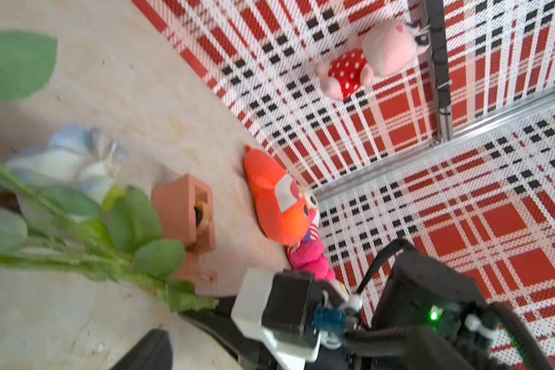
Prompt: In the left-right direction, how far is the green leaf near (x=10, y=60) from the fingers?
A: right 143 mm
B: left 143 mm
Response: B: left 143 mm

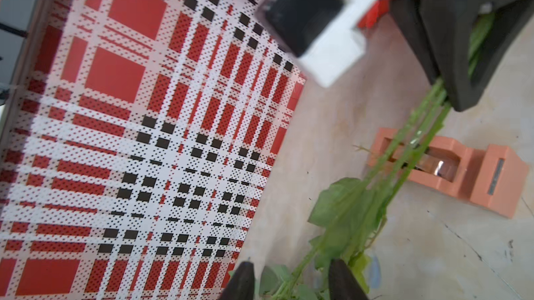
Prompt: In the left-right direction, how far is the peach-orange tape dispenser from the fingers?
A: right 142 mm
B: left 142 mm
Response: A: right 142 mm

